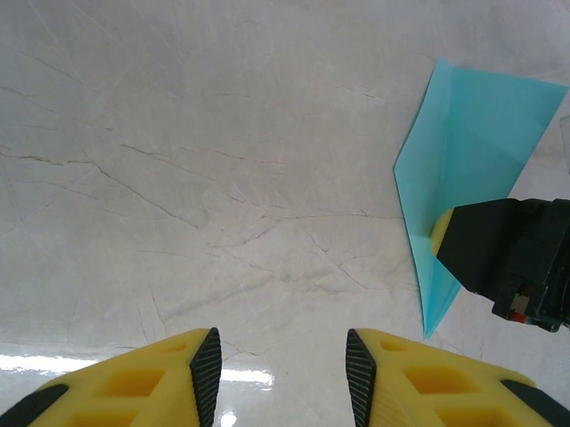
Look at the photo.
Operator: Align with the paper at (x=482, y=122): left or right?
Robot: Right, that's it.
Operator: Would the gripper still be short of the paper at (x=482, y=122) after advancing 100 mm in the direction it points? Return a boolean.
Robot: True
